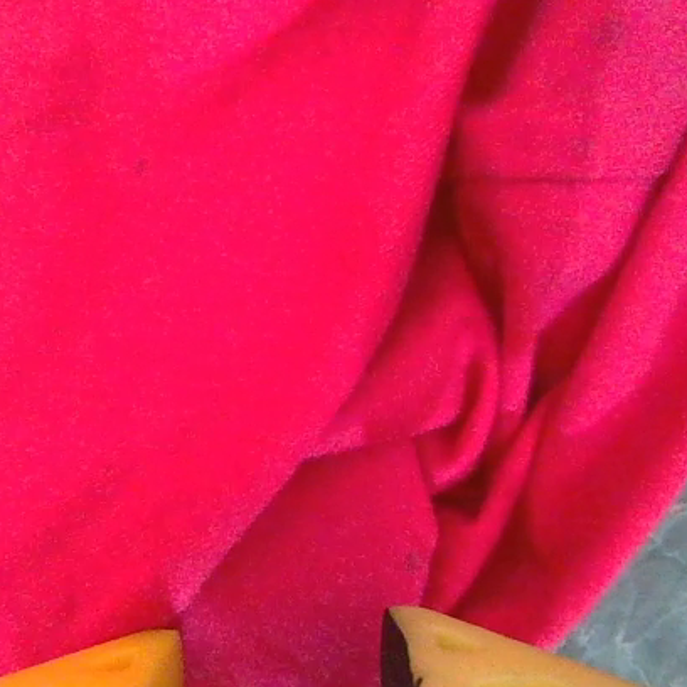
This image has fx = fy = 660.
### Is the closest approach of the TCP's axis to the fabric at (241, 320) within 50 millimetres? Return a boolean.
True

### Report the distance the fabric at (241, 320) lies ahead of the fingertips along the gripper's heading. Report lengths in mm. A rough figure will do. Write numbers in words.
Thirty-seven millimetres.

